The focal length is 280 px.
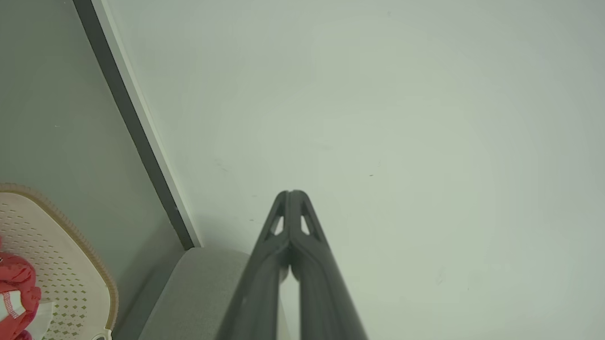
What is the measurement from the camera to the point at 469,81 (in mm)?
597

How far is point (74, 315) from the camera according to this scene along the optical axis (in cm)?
40.7

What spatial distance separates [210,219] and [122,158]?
277 mm

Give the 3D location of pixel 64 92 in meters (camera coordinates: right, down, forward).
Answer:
(-0.471, -0.156, 0.522)

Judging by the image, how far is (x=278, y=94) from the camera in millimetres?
620

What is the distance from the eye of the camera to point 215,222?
78.9cm

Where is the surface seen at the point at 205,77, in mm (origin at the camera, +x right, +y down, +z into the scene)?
(-210, -200, 604)

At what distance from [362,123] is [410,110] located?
105 mm

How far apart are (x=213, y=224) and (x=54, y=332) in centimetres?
43.6

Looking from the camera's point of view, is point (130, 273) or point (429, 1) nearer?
point (429, 1)

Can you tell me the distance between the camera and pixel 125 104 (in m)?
0.625

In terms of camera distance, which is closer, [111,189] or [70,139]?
[70,139]

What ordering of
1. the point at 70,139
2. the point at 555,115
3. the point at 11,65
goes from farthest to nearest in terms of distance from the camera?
the point at 555,115 > the point at 70,139 > the point at 11,65

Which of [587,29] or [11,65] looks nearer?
[11,65]

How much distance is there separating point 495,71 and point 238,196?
25.54 inches

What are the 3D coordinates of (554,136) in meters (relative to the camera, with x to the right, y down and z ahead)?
(0.551, -0.074, 0.616)

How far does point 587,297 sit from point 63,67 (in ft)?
4.785

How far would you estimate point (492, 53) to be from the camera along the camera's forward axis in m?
0.571

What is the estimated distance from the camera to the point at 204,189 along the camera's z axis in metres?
0.736

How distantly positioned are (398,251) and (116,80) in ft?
2.694

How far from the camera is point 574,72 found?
0.579 metres

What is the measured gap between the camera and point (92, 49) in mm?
571

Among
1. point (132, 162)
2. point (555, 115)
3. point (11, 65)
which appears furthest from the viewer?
point (132, 162)
